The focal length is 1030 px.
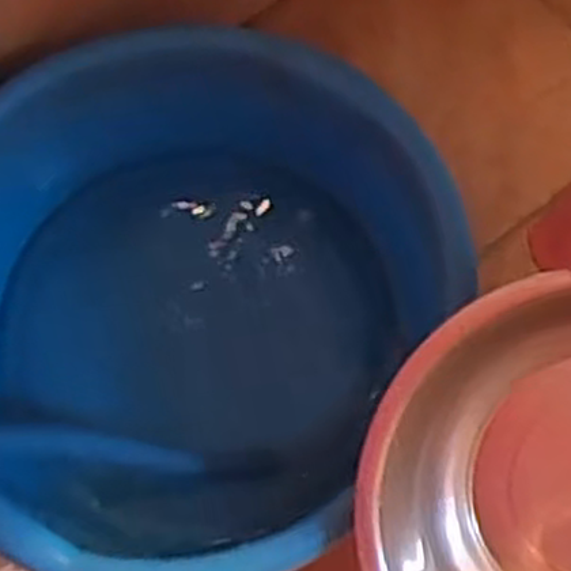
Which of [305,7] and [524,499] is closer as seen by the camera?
[524,499]

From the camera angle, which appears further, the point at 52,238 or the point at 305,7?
the point at 305,7

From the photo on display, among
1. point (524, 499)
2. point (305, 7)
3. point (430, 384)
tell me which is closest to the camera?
point (430, 384)

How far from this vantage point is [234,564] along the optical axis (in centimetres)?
61.4

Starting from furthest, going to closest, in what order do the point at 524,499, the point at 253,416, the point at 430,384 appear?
the point at 253,416
the point at 524,499
the point at 430,384

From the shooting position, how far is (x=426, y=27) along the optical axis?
3.101 feet

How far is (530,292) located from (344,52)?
0.449m

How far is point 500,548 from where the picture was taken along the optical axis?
63.8 cm

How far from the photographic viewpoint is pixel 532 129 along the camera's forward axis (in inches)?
36.05

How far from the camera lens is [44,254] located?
88.1 cm

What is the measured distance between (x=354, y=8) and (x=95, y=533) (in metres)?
0.553

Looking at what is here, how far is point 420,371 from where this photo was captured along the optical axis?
0.571 meters

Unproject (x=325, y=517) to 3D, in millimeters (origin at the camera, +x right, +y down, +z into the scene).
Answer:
(24, 140, 615)

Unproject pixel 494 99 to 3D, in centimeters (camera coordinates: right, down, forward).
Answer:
(18.9, -16.8, 92.3)

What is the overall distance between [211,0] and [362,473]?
49.6 cm

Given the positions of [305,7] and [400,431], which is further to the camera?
[305,7]

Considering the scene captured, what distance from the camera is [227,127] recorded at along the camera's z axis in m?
0.858

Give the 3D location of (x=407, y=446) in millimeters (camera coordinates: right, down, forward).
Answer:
(69, 92, 576)

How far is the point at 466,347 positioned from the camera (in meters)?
0.571

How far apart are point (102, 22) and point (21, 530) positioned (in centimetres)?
42.4

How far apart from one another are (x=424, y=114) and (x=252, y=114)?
162 mm

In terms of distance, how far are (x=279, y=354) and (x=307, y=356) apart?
24 mm

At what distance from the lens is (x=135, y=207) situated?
87.8cm
